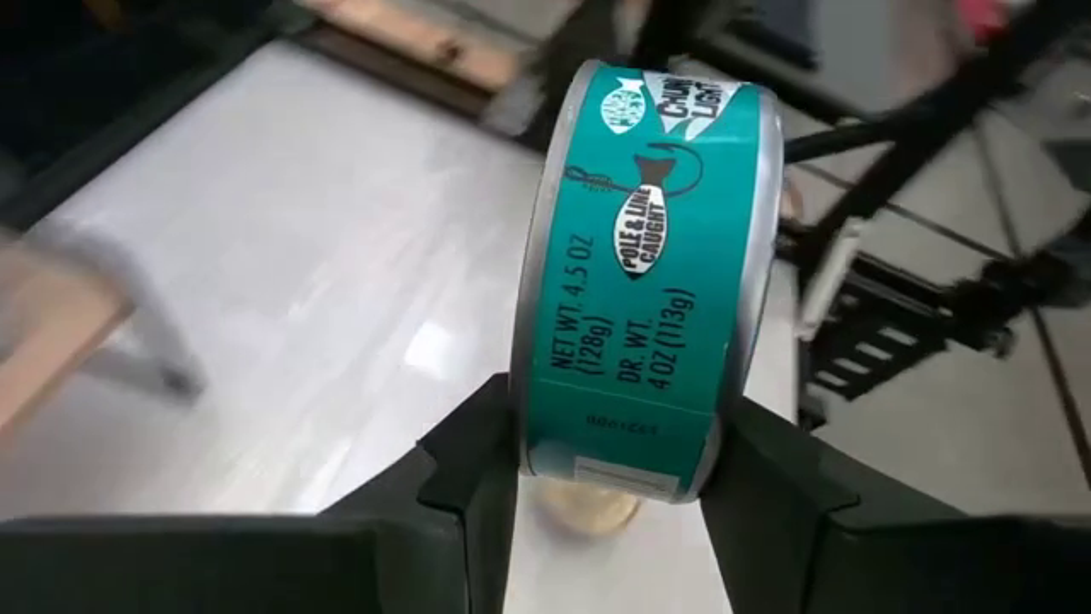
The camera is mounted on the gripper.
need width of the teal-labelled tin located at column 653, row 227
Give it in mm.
34mm
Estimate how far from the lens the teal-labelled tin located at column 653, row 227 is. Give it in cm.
7.7cm
